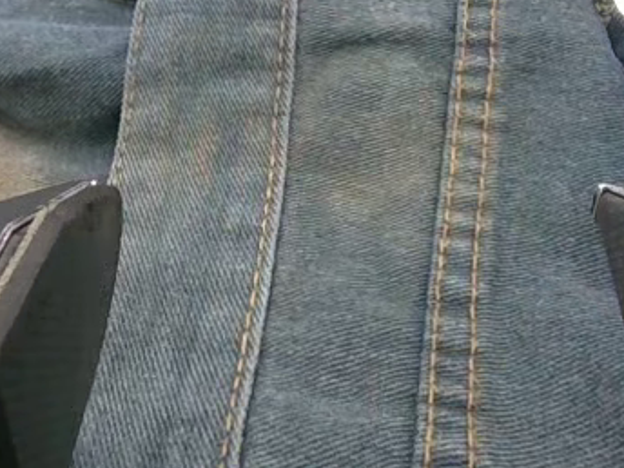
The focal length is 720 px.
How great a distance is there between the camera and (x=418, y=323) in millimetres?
142

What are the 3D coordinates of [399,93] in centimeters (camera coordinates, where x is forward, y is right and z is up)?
(16.7, 2.0, 3.3)

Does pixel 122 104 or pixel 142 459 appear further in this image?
pixel 122 104

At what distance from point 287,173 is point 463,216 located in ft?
0.128

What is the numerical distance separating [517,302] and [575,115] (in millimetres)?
52

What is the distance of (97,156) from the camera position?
7.00 inches

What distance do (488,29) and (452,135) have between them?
31mm

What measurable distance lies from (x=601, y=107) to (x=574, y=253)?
0.041 meters

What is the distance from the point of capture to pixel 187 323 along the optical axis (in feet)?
0.461

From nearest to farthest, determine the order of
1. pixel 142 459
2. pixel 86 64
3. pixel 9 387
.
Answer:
pixel 9 387, pixel 142 459, pixel 86 64

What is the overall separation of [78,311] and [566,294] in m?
0.102

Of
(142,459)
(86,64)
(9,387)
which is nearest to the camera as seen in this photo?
(9,387)

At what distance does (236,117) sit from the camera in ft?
0.541

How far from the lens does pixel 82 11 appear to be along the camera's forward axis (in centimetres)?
19.6

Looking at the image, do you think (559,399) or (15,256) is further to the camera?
(559,399)

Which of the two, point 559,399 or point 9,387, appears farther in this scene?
point 559,399

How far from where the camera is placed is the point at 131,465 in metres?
0.125

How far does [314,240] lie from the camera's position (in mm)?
151

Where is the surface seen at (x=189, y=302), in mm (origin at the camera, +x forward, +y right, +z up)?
(143, -24, -13)

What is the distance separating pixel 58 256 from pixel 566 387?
0.100 meters

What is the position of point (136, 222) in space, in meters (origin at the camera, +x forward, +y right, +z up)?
(0.155, -0.038, 0.003)

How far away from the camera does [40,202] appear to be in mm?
82

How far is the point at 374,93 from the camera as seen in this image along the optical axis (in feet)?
0.548
